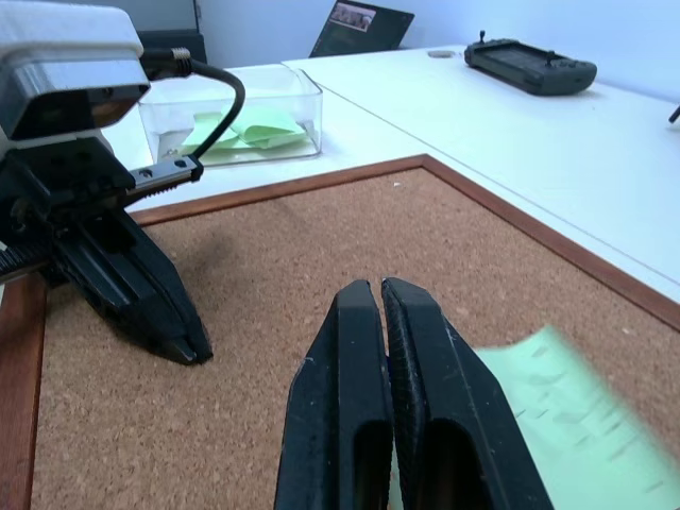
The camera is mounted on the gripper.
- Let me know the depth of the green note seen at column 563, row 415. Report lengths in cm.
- 15.8 cm
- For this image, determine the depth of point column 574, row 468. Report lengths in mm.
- 142 mm
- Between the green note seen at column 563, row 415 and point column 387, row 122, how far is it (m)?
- 0.358 m
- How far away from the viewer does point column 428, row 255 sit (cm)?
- 23.9 cm
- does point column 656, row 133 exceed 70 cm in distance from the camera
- no
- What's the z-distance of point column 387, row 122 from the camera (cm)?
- 45.0 cm
